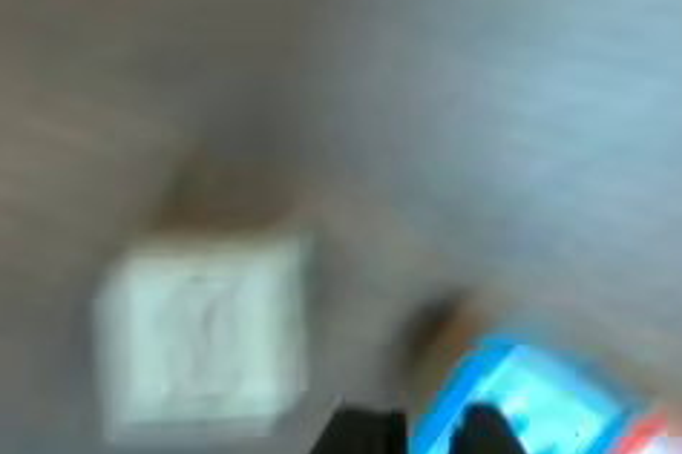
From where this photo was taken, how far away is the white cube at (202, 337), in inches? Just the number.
7.4
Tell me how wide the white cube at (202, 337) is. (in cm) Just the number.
4.3
